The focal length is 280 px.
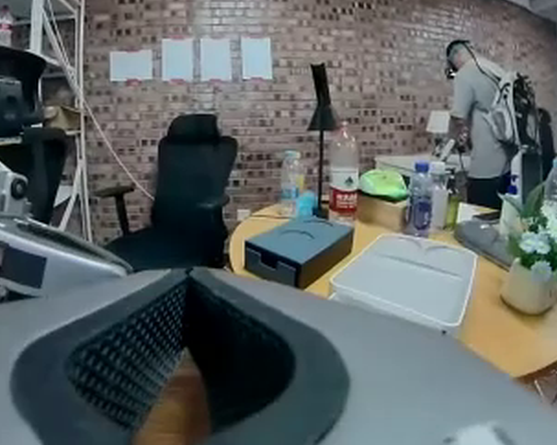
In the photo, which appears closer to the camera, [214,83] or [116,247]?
[116,247]

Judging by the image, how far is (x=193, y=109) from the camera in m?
1.700

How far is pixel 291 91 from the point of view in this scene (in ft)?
6.100

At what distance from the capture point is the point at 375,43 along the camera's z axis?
1919 mm

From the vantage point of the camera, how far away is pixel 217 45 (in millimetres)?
1583

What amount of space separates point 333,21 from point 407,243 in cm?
189.9

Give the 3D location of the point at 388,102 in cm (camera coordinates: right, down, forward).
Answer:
(92.5, -89.5, 212.2)

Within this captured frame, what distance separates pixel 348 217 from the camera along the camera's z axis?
918mm

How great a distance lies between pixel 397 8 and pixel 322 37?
78.9cm

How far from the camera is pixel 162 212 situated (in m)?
1.531

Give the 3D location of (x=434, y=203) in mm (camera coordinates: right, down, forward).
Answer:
(453, -35, 817)

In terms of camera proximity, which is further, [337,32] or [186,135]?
[337,32]

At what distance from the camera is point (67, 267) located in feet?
0.463

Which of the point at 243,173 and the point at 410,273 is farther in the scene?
the point at 243,173

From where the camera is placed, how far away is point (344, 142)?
2.797 feet

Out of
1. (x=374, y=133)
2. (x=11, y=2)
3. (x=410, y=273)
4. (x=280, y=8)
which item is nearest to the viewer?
(x=410, y=273)

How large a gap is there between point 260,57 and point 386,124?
3.784ft

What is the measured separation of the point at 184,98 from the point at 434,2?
7.747 ft

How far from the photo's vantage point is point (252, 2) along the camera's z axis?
1542 mm

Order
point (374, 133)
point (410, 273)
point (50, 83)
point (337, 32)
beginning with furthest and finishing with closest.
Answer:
point (374, 133)
point (337, 32)
point (50, 83)
point (410, 273)

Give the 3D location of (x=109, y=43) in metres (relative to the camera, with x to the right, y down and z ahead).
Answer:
(-1.095, -1.169, 1.340)

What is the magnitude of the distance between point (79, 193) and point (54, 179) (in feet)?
4.022

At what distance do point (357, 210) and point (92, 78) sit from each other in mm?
1789
